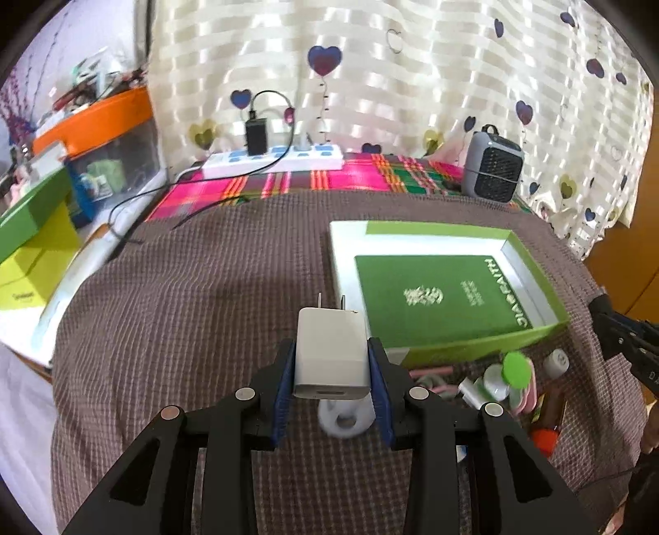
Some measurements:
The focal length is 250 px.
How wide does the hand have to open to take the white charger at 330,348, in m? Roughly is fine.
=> 0.03 m
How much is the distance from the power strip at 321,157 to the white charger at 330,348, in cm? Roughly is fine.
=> 39 cm
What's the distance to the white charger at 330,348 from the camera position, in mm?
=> 104 mm
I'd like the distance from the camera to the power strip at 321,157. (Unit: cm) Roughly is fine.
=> 40 cm
